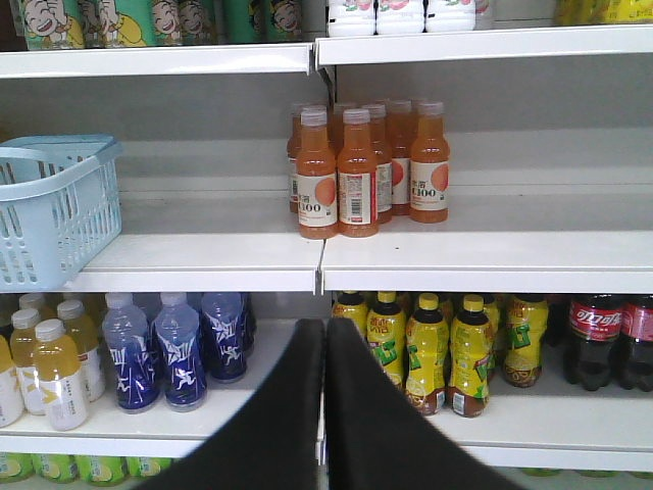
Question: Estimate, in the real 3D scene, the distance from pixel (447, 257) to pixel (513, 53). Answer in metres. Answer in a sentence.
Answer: It comes to 0.283 m.

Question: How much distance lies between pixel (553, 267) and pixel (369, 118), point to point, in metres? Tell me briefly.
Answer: Best guess: 0.347 m.

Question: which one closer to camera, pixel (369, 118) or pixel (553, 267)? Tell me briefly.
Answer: Pixel (553, 267).

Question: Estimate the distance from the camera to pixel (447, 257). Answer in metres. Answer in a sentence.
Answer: It's about 0.719 m away.

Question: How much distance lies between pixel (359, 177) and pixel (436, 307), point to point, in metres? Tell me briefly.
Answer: Around 0.239 m, point to point.

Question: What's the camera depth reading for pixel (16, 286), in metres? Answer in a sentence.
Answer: It's roughly 0.659 m from the lens.

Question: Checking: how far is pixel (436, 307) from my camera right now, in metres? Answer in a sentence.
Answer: The camera is 0.797 m from pixel (436, 307).

